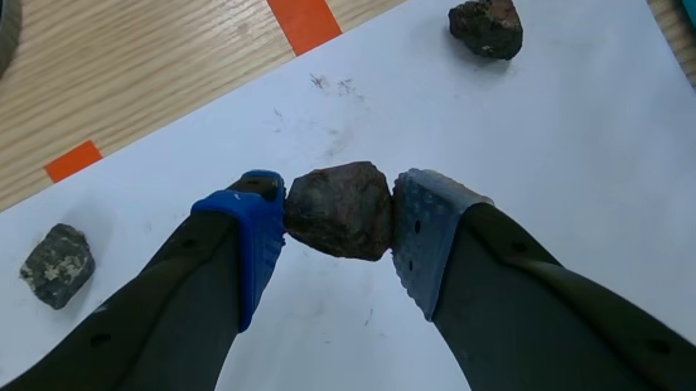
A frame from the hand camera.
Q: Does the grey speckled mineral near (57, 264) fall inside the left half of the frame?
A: yes
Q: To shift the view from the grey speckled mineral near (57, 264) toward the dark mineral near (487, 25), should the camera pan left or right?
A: right
